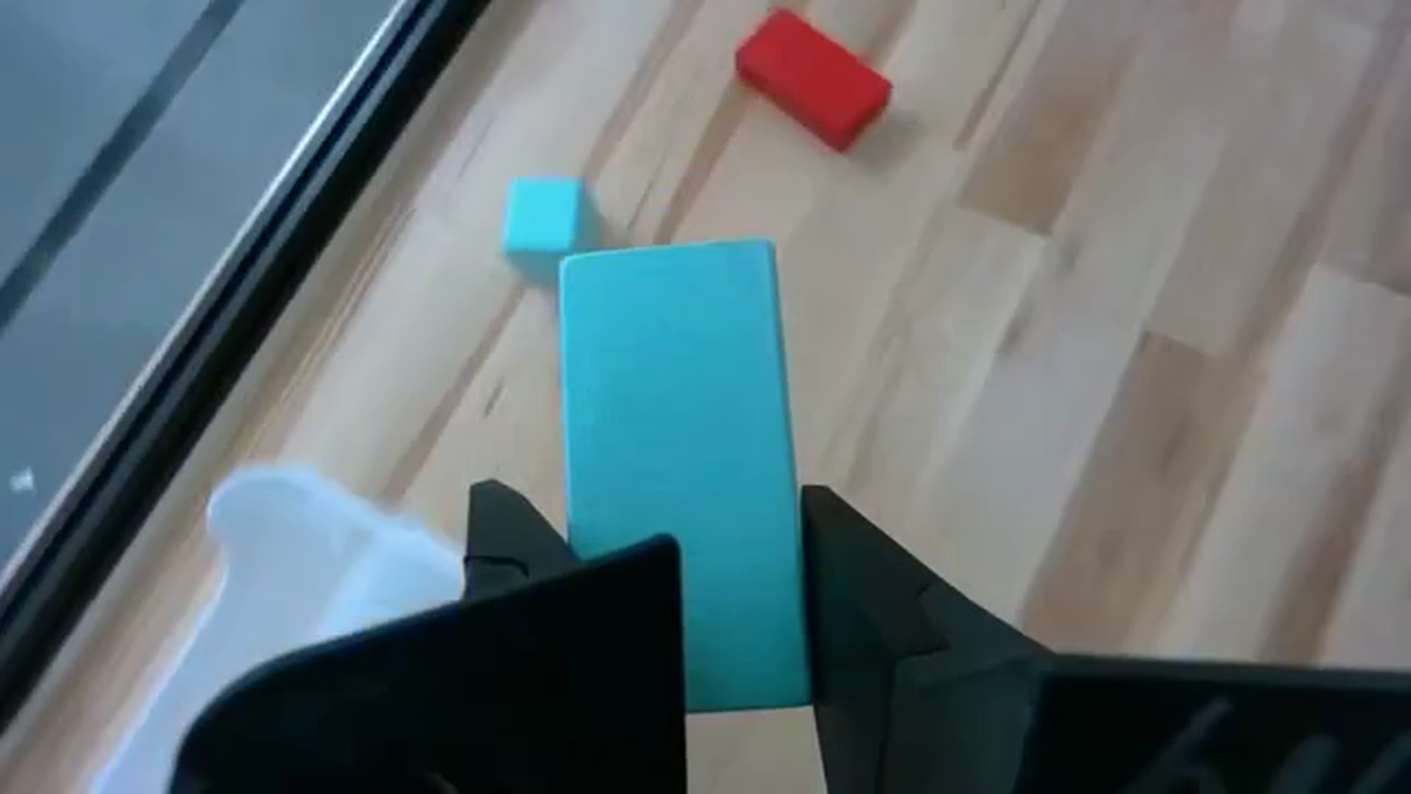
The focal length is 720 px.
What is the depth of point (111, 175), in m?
1.414
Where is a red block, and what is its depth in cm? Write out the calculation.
Pixel: (796, 65)
Endpoints: (787, 110), (836, 44)
Span in the image = sqrt((836 - 787)^2 + (110 - 44)^2) = 82 px
Actual span ≈ 3.2 cm
Distance from the camera = focal length * actual span / span in the image = 720 * 3.2 / 82 = 28.1 cm
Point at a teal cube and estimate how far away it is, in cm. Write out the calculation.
Pixel: (552, 217)
Endpoints: (550, 179), (550, 281)
Span in the image = 281 - 179 = 102 px
Actual span ≈ 3.8 cm
Distance from the camera = focal length * actual span / span in the image = 720 * 3.8 / 102 = 26.8 cm
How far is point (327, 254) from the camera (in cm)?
30.8
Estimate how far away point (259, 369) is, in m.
0.299
